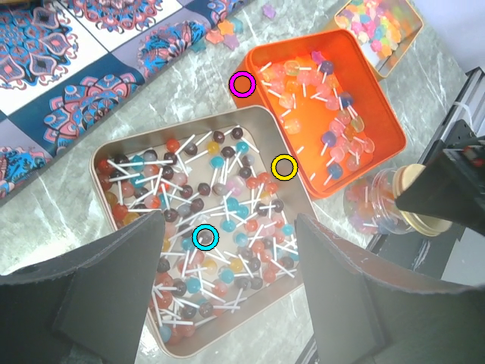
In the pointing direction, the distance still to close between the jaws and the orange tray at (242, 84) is 21.9 cm.
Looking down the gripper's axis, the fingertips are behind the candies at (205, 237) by 6.6 cm.
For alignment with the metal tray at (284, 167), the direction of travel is right.
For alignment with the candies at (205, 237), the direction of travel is left.
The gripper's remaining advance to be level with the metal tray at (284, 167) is 13.9 cm.
